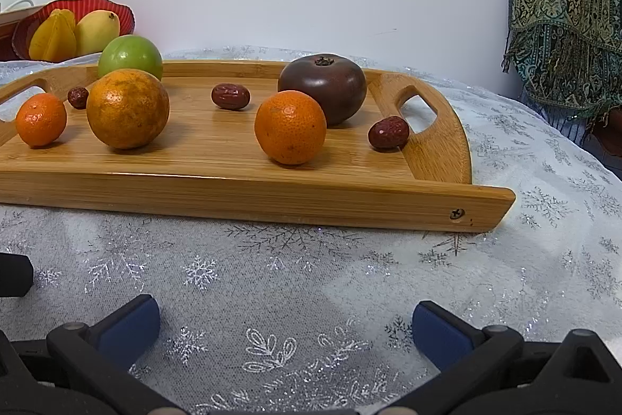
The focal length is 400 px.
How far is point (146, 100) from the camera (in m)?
0.222
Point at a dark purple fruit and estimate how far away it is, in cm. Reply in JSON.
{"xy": [334, 79], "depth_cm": 26.6}
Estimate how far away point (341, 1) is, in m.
0.657
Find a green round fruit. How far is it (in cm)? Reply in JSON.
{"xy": [130, 51], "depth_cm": 29.5}
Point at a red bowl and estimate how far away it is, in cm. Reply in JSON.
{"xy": [83, 6], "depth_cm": 61.5}
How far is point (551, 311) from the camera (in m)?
0.153
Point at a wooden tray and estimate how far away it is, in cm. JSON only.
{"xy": [175, 180], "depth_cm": 18.3}
